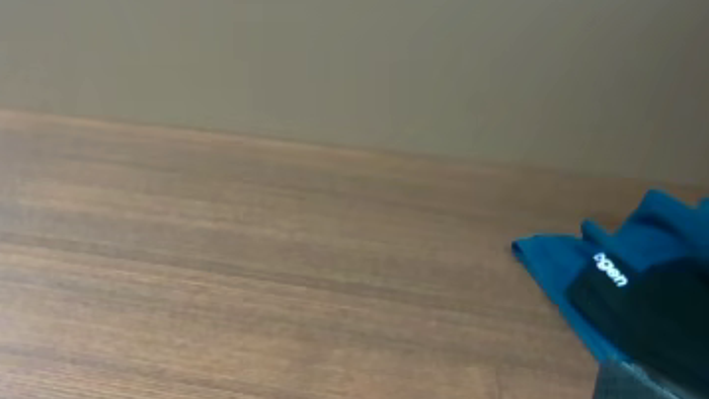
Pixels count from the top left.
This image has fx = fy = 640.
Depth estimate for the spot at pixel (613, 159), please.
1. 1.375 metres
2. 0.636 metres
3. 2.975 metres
2
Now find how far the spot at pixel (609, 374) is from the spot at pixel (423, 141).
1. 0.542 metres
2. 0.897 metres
1
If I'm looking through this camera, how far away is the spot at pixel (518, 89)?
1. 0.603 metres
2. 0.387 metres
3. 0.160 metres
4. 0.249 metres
1
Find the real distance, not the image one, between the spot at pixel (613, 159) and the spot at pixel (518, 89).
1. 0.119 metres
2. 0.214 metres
1
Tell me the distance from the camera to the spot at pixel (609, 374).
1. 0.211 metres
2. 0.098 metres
2
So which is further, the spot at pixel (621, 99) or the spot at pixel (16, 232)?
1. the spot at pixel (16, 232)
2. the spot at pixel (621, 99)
2
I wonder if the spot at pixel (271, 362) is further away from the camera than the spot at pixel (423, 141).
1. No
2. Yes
1
